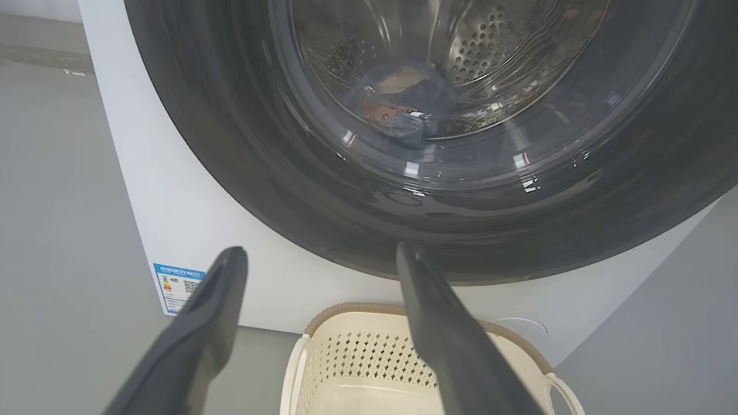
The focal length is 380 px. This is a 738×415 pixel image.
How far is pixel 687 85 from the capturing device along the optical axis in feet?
0.884

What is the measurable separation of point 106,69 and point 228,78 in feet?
0.369

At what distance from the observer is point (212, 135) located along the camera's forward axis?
11.32 inches

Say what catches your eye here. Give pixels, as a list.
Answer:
- clothes (400, 106)

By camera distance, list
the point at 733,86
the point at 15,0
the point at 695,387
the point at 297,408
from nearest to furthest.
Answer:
the point at 733,86, the point at 297,408, the point at 695,387, the point at 15,0

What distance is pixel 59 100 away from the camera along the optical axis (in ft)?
2.886

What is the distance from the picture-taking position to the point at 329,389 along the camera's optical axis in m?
0.504

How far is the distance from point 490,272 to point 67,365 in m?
0.522

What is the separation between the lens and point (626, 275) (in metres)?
0.443

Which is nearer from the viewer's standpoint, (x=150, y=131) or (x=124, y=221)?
(x=150, y=131)

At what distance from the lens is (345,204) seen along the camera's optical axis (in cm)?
33.9

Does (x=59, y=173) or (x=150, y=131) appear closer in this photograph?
(x=150, y=131)

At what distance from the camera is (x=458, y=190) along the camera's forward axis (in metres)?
0.355

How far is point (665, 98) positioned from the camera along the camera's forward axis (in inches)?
10.97

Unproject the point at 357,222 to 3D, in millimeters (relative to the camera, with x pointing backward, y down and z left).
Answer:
(-347, 14, 12)

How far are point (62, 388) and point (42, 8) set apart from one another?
1.138 meters

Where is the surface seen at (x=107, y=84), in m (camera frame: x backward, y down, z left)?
(-0.290, -0.102, 0.219)

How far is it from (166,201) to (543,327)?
1.552ft
